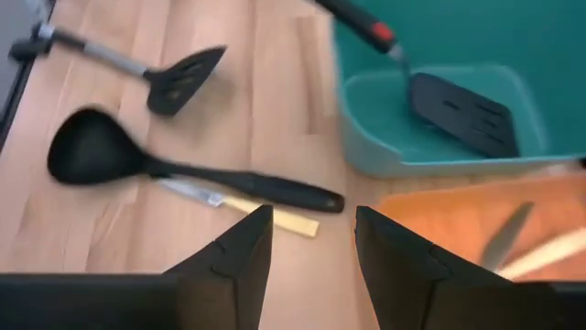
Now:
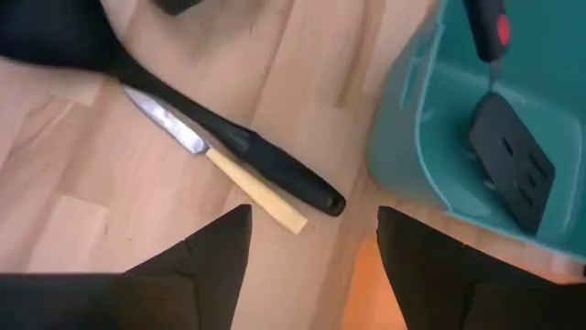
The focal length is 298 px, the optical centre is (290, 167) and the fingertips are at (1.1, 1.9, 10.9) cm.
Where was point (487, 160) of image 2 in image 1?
[441, 123]
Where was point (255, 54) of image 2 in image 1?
[238, 123]
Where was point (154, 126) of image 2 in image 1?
[181, 200]
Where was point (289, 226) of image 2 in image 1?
[306, 232]
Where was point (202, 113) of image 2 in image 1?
[215, 174]
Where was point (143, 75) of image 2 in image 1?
[166, 166]
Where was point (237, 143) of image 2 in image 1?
[245, 185]
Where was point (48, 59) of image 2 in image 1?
[101, 177]
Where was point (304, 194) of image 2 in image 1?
[308, 204]
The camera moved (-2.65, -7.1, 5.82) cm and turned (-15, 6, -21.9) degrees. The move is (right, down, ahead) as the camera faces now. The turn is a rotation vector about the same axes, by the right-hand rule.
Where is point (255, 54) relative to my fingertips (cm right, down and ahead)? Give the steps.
Match in image 1: (238, 123)
Lens distortion: small
With the camera's turn undone = (238, 123) rotated by (15, -6, 21.9) degrees = (238, 13)
Disparity in y = 13 - 54 = -41 px
Pixels from centre = 13 - 167 = -154 px
Depth = (focal length * move down - pixels from centre * move ahead) / disparity = (298 * (-7.1) - (-154) * 5.82) / (-41) = (-2115.8 - (-896.28)) / (-41) = -1219.52 / (-41) = 29.7 cm
Right of the camera = (x - centre x) * depth / focal length = (255 - 290) * 29.7 / 298 = -3.5 cm
Down from the camera = (y - centre y) * depth / focal length = (54 - 167) * 29.7 / 298 = -11.3 cm
Offset = (right, down, depth) - fingertips = (-3.5, -11.3, 29.7) - (1.1, 1.9, 10.9) = (-4.6, -13.2, 18.8) cm
If I closed now, would that point be between the fingertips? no
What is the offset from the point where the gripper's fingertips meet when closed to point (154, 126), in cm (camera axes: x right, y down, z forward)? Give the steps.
Match in image 1: (181, 200)
Lens distortion: small
With the camera's turn undone = (181, 200) rotated by (15, -6, 21.9) degrees = (152, 70)
Disparity in y = 70 - 126 = -56 px
Pixels from centre = 70 - 167 = -97 px
Depth = (focal length * move down - pixels from centre * move ahead) / disparity = (298 * (-7.1) - (-97) * 5.82) / (-56) = (-2115.8 - (-564.54)) / (-56) = -1551.26 / (-56) = 27.7 cm
Right of the camera: about -12.8 cm
Down from the camera: about -3.8 cm
Offset = (right, down, depth) - fingertips = (-12.8, -3.8, 27.7) - (1.1, 1.9, 10.9) = (-13.9, -5.7, 16.8) cm
If I closed now, would that point be between the fingertips? no
